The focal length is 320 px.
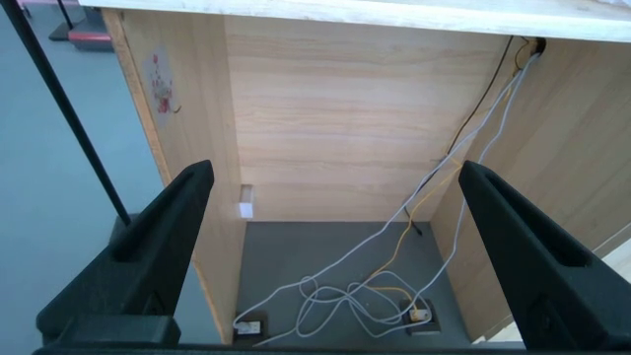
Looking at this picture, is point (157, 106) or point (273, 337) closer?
point (157, 106)

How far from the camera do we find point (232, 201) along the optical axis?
92.6cm

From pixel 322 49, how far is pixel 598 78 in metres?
0.564

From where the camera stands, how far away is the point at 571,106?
28.26 inches

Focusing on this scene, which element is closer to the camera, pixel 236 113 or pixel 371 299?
pixel 236 113

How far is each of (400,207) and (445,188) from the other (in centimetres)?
17.0

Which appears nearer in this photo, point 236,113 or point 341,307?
point 236,113

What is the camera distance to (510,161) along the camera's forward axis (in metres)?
0.891

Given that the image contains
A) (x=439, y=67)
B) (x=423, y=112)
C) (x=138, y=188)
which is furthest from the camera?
(x=138, y=188)

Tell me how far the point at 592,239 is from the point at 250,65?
2.709 feet

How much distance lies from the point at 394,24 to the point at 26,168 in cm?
152.8

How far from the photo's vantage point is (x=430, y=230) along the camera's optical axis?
1294mm

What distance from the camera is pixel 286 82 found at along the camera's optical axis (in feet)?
2.788

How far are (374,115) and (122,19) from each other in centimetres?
72.7

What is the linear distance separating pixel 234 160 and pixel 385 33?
50.4 centimetres

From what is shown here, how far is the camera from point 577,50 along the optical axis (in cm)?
70.7

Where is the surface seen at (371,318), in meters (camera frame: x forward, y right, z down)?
(1.076, 0.170, 0.399)

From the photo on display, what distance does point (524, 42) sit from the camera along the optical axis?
81.2 cm

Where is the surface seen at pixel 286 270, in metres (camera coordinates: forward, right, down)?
(1.140, -0.105, 0.266)

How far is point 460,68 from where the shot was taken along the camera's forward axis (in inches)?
33.93

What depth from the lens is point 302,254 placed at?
1184mm

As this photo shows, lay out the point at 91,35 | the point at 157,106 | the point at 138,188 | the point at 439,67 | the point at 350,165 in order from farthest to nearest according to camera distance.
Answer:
the point at 91,35
the point at 138,188
the point at 350,165
the point at 439,67
the point at 157,106

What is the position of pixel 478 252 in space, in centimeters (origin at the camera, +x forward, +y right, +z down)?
(103.2, 49.0, 18.4)
